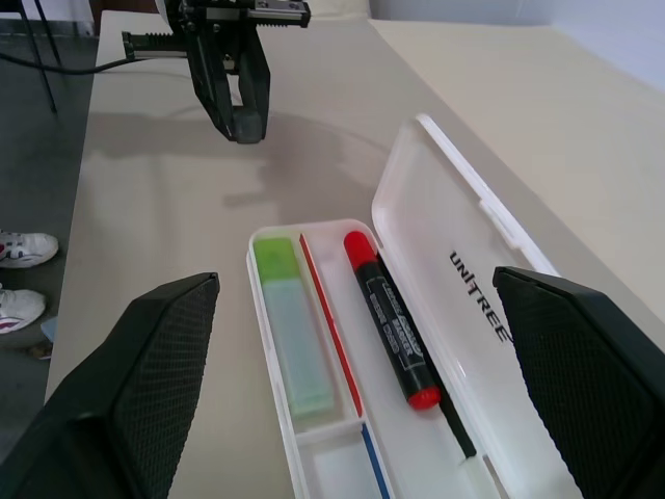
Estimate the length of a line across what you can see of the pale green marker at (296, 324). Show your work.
Real size ~ 2.6 cm
Opposite edges: (271, 330), (314, 320)
Size in the image = sqrt((314 - 271)**2 + (330 - 320)**2) = 44 px
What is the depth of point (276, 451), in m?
0.206
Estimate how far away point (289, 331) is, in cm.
23.8
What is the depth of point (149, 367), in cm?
6.4
